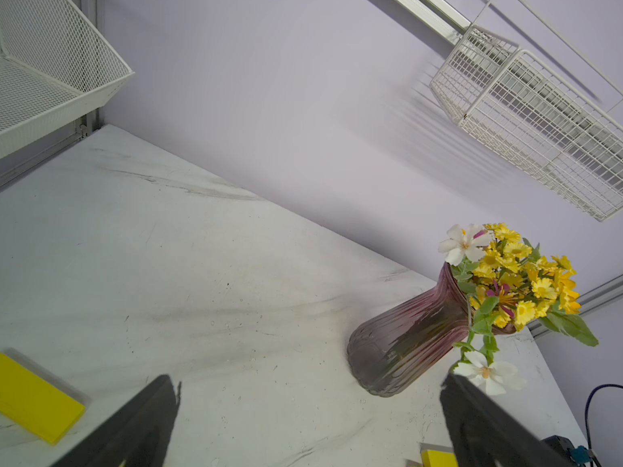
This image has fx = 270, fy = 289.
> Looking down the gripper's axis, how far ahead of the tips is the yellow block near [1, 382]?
9.8 cm
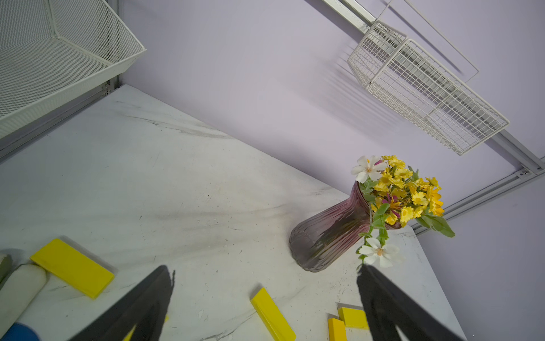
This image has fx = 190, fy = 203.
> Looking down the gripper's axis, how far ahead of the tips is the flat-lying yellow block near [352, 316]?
17.0 cm
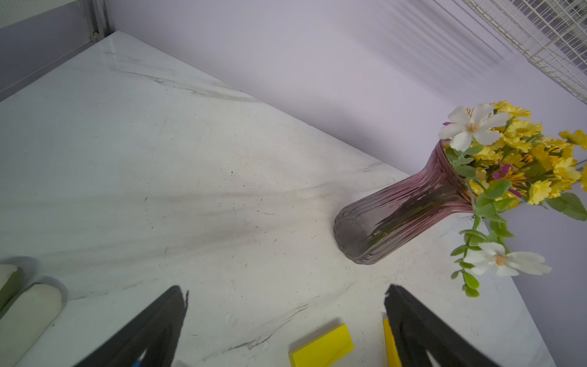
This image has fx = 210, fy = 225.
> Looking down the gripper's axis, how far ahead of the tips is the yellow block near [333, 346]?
9.4 cm
